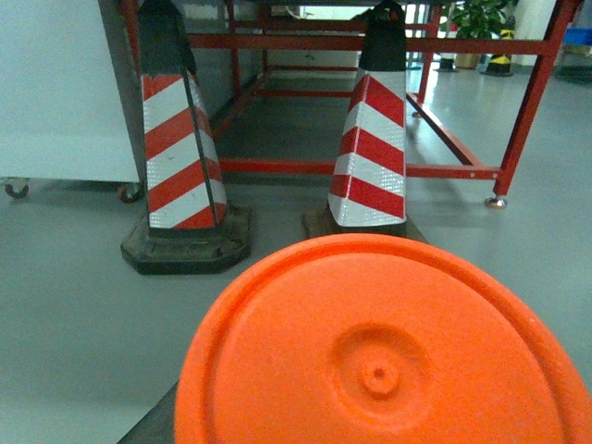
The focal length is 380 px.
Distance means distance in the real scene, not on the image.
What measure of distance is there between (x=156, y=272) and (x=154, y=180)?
0.814 ft

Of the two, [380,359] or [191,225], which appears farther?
[191,225]

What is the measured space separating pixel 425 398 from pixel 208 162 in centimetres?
98.6

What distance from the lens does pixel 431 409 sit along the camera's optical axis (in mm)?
79

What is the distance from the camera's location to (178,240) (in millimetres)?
1041

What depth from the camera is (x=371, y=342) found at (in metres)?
0.087

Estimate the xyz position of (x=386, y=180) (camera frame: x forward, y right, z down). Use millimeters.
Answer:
(1022, 228, -137)

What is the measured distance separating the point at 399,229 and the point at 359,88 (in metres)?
0.412

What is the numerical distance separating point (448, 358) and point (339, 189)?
3.305 feet

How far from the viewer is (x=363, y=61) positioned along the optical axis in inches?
36.68

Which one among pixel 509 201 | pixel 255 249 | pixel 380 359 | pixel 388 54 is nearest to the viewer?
pixel 380 359

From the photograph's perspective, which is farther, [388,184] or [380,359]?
[388,184]

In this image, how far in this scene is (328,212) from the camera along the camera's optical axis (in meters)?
1.224

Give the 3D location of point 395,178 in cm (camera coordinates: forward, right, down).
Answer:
(102.2, 25.4, -14.4)

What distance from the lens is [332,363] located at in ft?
0.280

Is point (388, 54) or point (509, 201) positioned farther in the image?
point (509, 201)

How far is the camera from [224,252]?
3.346ft

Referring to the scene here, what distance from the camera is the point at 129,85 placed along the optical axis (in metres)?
1.185

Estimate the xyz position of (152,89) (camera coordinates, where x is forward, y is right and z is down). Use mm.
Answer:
(879, -358, -336)

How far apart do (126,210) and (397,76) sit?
102.4 cm

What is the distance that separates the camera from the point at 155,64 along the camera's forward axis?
85.7cm

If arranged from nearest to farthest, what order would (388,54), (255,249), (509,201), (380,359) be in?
(380,359) < (388,54) < (255,249) < (509,201)

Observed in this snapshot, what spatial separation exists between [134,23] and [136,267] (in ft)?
2.393
